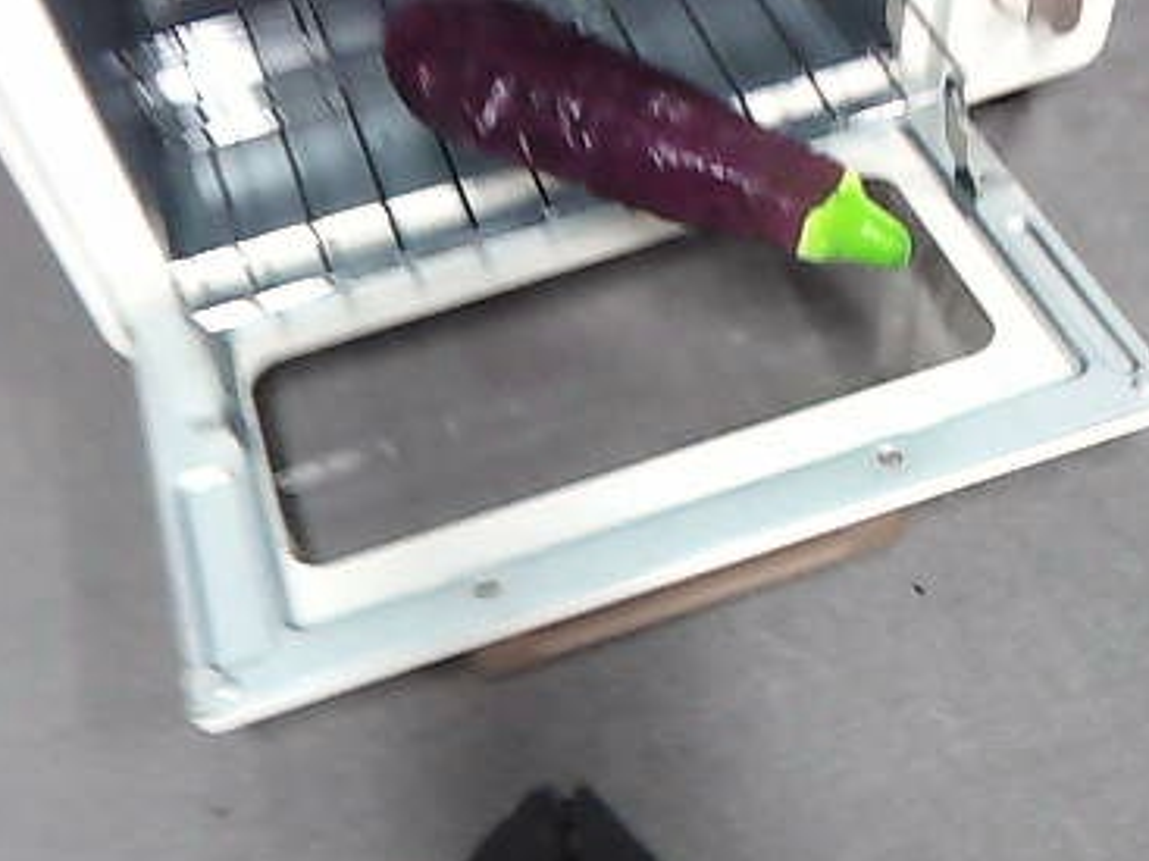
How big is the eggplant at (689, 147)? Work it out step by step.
Actual size ≈ 16.7 cm
Opposite edges: (386, 32), (907, 230)
Apparent size = sqrt((907 - 386)^2 + (230 - 32)^2) = 557 px
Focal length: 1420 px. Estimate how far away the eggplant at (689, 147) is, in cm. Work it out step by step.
Depth = focal length * actual size / apparent size = 1420 * 16.7 / 557 = 42.6 cm
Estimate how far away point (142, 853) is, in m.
0.41
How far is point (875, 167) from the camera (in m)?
0.48
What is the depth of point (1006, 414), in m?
0.41
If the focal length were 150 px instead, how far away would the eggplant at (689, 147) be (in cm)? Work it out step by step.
Depth = focal length * actual size / apparent size = 150 * 16.7 / 557 = 4.5 cm
